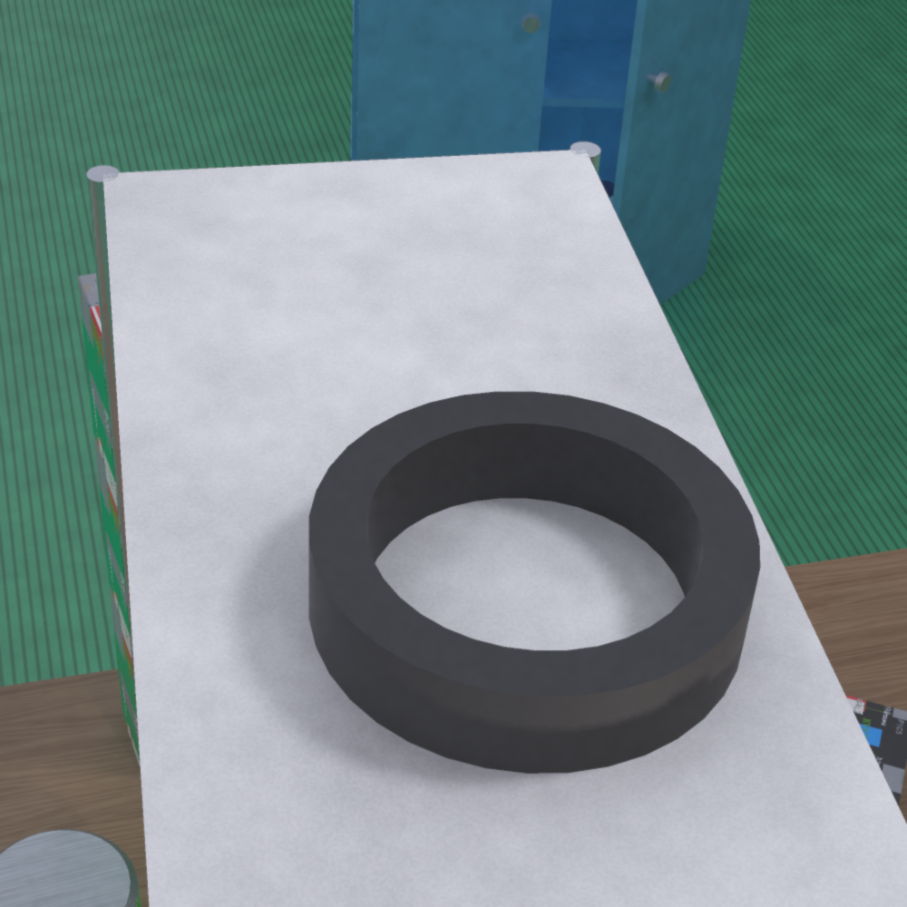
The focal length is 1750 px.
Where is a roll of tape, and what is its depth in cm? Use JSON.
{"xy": [521, 687], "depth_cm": 35.8}
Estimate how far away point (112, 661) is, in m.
2.070
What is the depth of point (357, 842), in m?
0.355
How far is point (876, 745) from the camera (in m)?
1.038
